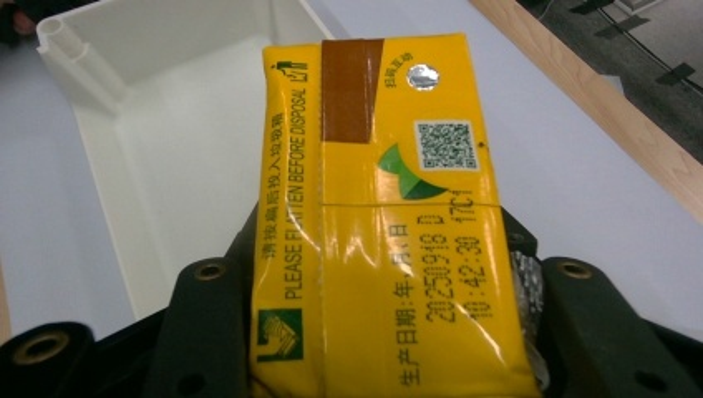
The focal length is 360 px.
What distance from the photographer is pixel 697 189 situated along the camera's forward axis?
31.6cm

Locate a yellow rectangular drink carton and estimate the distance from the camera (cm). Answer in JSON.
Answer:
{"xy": [382, 216], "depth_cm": 6.9}

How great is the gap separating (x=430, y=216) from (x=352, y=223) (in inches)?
0.59

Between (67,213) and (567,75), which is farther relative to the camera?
(567,75)

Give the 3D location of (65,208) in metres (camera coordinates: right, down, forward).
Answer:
(-0.238, 0.007, 0.299)

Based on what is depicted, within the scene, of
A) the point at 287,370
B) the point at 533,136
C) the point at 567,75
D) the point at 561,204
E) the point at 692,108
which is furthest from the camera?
the point at 692,108

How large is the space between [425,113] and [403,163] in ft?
0.041

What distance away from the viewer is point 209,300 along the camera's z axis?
0.064m

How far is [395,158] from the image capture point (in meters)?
0.073

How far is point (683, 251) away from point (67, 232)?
48.5 cm

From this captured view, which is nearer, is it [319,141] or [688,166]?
[319,141]

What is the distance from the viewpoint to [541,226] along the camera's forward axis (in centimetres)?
28.4

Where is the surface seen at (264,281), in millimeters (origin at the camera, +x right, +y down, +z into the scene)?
(-16, 15, 67)

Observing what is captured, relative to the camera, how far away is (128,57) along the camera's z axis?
320 mm

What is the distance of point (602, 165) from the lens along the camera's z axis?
12.03 inches

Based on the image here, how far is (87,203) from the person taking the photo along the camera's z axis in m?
0.300

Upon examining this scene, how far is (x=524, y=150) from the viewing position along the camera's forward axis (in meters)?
0.313

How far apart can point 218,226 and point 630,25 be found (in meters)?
1.567
